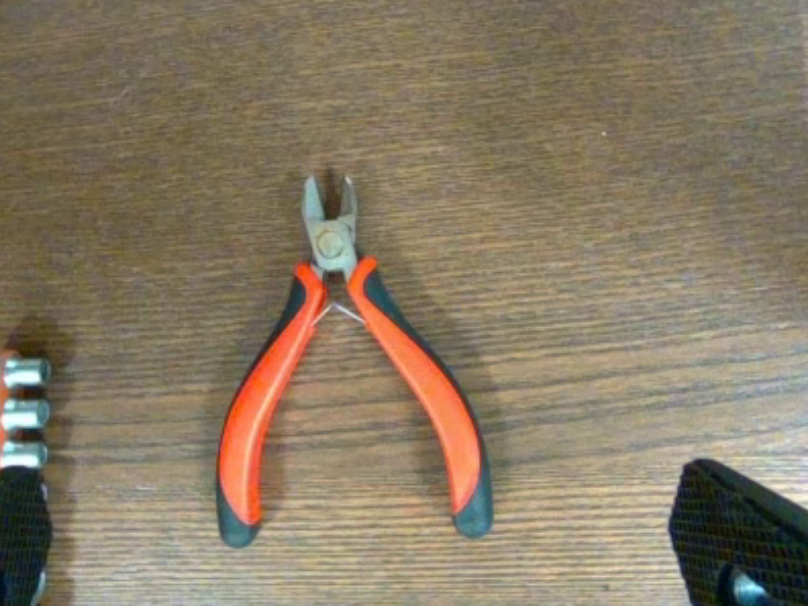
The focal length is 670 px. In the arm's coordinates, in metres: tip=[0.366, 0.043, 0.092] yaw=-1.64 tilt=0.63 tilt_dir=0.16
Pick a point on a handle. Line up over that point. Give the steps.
Handle: pixel (433, 384)
Where the gripper would land: (416, 436)
Gap right in the image ≈ 0.006 m
Gap up in the image ≈ 0.014 m
Image right, in the arm's axes = (cos(yaw), sin(yaw)) = (cos(-1.64), sin(-1.64)) = (-0.069, -0.998)
Image up, in the arm's axes = (-sin(yaw), cos(yaw)) = (0.998, -0.069)
Move = gap right × image right + gap up × image up = 0.006 × (-0.069, -0.998) + 0.014 × (0.998, -0.069) = (0.014, -0.007) m
New position = tip + move = (0.366, 0.043) + (0.014, -0.007) = (0.380, 0.036) m
Distance to move = √(0.014² + (-0.007)²) = 0.016 m
Lined up to begin with (within 0.02 m)? 0.016 < 0.02, so yes
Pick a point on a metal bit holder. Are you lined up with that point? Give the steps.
Metal bit holder: pixel (7, 407)
Where the gripper would land: (416, 436)
Gap right in the image ≈ -0.121 m
Gap up in the image ≈ 0.006 m
Image right, in the arm's axes = (cos(yaw), sin(yaw)) = (cos(-1.64), sin(-1.64)) = (-0.069, -0.998)
Image up, in the arm's axes = (-sin(yaw), cos(yaw)) = (0.998, -0.069)
Move = gap right × image right + gap up × image up = -0.121 × (-0.069, -0.998) + 0.006 × (0.998, -0.069) = (0.014, 0.120) m
New position = tip + move = (0.366, 0.043) + (0.014, 0.120) = (0.380, 0.163) m
Distance to move = √(0.014² + 0.120²) = 0.121 m
Lined up (within 0.02 m)? 0.121 ≥ 0.02, so no
